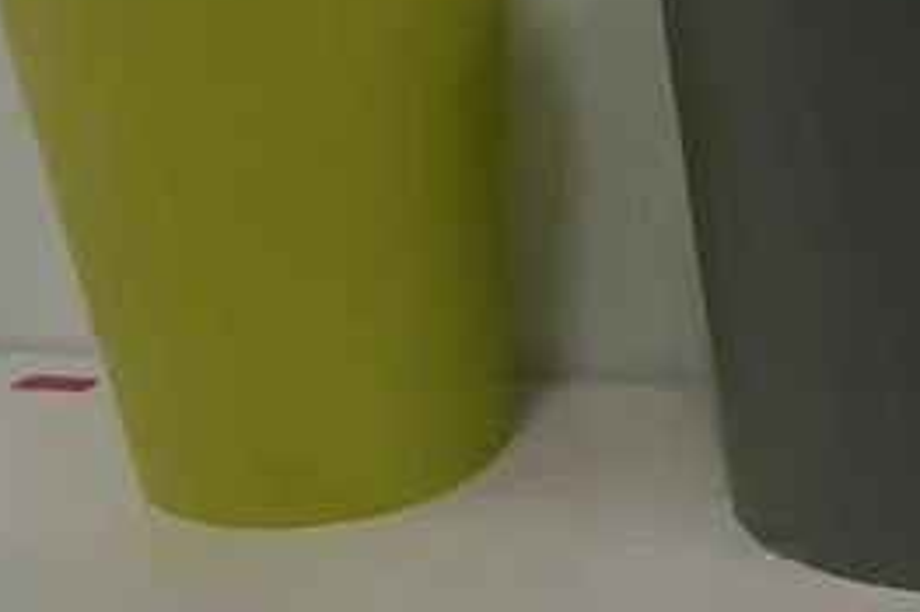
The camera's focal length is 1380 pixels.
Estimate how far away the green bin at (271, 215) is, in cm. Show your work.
Real size ~ 16.7 cm
Edge pixels: (60, 228), (507, 200)
Size in the image = sqrt((507 - 60)**2 + (228 - 200)**2) = 448 px
Distance = focal length * real size / size in the image = 1380 * 16.7 / 448 = 51.4 cm
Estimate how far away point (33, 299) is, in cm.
74.5
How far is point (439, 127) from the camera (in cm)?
49.4
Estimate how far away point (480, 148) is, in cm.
51.9
